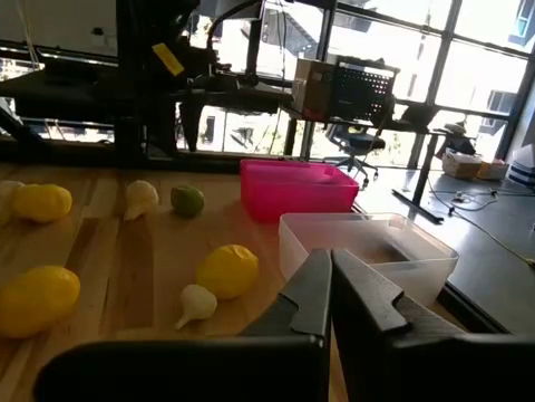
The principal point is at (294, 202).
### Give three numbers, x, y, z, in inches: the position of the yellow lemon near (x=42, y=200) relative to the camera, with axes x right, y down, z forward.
(-12.4, -0.1, 17.3)

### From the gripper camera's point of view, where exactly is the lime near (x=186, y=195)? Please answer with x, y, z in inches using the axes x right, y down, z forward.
(-6.6, -0.4, 21.0)

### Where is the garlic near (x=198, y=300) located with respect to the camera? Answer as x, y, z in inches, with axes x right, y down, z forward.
(-3.6, 3.5, 13.0)

